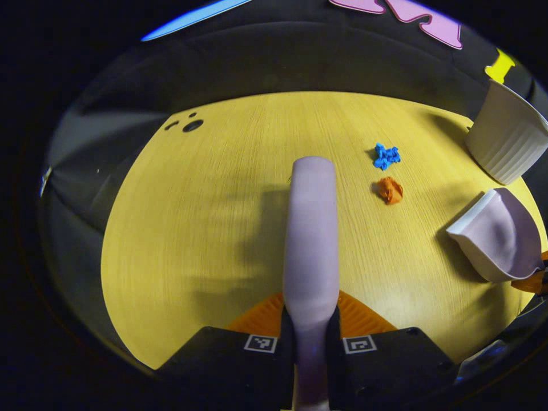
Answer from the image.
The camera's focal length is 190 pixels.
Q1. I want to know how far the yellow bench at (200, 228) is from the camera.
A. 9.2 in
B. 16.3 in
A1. A.

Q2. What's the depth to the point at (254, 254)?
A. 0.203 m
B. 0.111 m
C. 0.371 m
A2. A.

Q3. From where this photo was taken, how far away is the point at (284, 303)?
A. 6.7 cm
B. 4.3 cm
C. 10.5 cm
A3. C.

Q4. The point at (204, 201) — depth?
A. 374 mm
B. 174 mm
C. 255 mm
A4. C.

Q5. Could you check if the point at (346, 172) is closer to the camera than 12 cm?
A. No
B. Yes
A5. A.

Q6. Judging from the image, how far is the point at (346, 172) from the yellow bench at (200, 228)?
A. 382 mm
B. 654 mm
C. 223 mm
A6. C.

